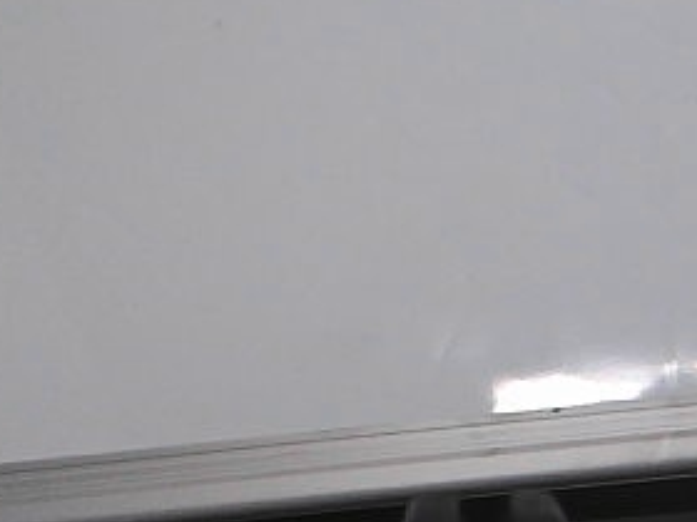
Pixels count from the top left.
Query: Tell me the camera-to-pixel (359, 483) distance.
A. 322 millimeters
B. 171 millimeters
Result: A
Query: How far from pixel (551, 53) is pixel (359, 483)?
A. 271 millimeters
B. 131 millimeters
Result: B
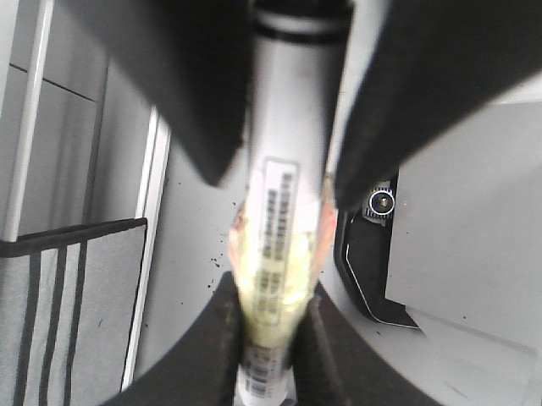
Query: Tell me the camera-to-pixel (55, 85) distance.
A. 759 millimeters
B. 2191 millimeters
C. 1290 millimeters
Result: A
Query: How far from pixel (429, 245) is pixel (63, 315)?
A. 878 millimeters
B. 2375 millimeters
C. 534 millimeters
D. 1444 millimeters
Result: C
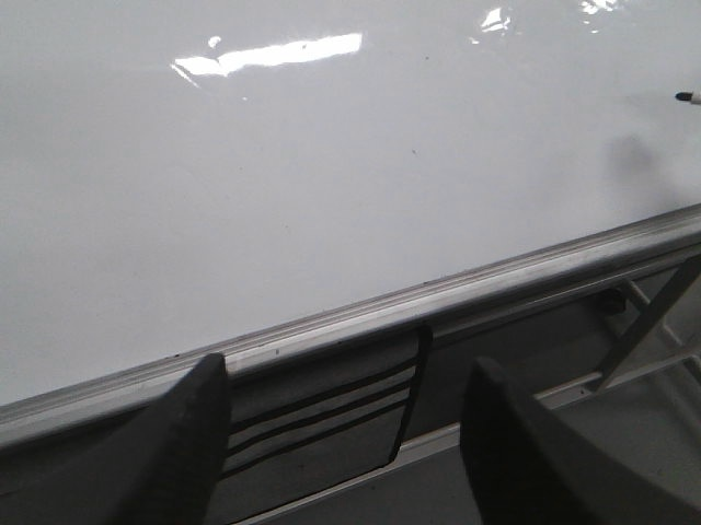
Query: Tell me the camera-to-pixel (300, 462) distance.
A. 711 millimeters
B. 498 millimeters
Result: B
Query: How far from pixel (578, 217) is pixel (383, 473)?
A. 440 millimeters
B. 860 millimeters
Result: A
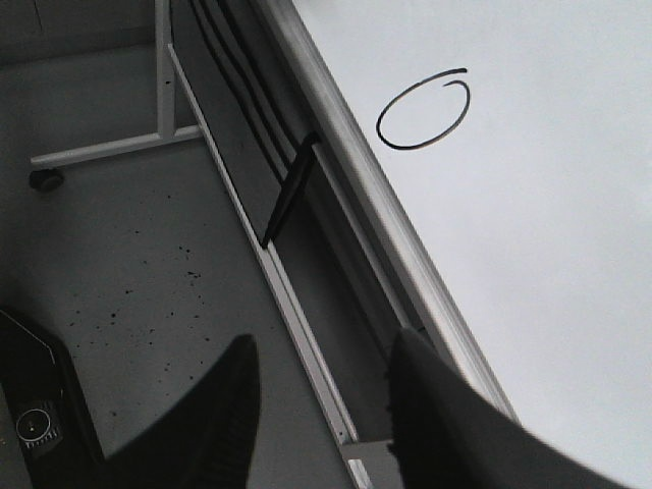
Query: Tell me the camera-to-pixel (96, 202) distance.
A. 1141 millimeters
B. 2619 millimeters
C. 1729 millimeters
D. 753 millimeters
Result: A
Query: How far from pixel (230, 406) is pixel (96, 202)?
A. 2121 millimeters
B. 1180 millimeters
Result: B
